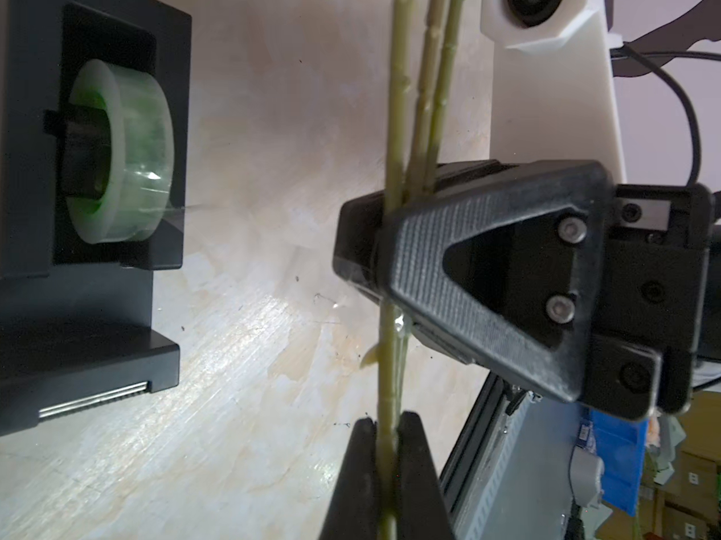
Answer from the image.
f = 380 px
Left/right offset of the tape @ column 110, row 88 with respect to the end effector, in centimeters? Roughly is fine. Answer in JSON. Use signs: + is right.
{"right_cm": -7}
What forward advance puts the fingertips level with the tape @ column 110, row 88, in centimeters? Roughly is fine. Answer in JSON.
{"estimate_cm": 5}
